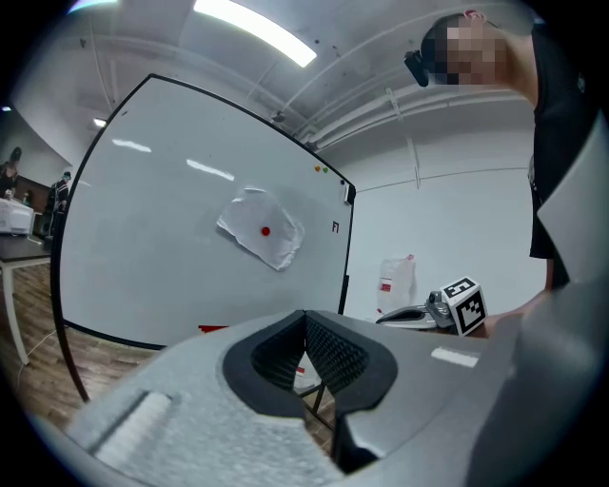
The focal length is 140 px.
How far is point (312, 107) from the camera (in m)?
1.739
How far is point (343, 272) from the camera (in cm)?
79.9
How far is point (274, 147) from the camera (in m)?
0.530
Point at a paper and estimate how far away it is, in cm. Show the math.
Location: (279, 246)
Opposite edges: (232, 200), (296, 252)
Span in pixels = √((296 − 232)² + (252 − 200)²) = 82 px
Actual span ≈ 29.2 cm
Depth = focal length × actual span ÷ span in pixels = 140 × 29.2 ÷ 82 = 49.9 cm
